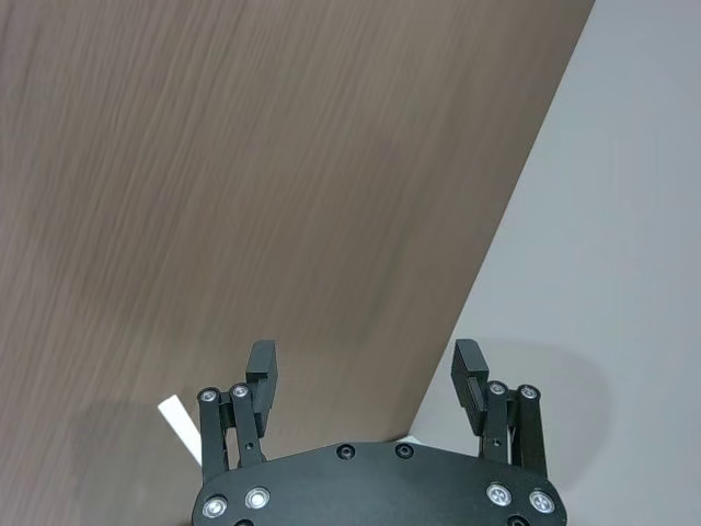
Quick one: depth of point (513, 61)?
20 in
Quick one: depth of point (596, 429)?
23 in
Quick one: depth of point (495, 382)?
6 in
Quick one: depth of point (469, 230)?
23 in
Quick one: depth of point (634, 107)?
23 in
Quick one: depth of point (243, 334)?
14 in
